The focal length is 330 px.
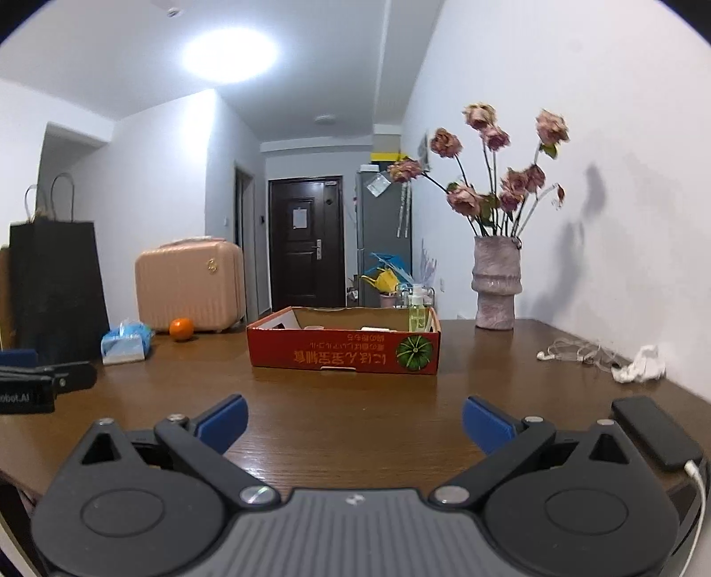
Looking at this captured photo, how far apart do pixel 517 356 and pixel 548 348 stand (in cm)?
9.8

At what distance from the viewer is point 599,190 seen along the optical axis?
0.56 meters

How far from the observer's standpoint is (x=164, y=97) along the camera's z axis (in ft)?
7.87

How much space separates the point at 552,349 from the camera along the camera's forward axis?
0.61m

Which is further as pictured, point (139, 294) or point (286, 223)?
point (286, 223)

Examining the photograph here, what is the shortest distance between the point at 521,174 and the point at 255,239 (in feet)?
14.09

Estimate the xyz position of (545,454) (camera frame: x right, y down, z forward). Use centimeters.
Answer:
(5.2, 3.7, 7.5)

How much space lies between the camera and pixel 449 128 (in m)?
1.70

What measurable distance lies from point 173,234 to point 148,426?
3011 mm

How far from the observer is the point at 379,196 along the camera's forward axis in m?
3.19

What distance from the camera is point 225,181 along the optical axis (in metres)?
3.22

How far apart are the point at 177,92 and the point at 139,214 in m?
1.33

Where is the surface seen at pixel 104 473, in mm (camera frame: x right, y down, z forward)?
(-55, 33, 50)

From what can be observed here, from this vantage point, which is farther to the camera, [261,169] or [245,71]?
[261,169]

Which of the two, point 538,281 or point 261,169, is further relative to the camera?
point 261,169

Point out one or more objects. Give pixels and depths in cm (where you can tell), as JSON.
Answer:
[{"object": "bottle", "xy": [418, 311], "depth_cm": 63.1}, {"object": "black phone", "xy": [656, 433]}]

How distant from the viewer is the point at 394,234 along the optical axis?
327.4 cm

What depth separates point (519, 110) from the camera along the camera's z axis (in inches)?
33.64
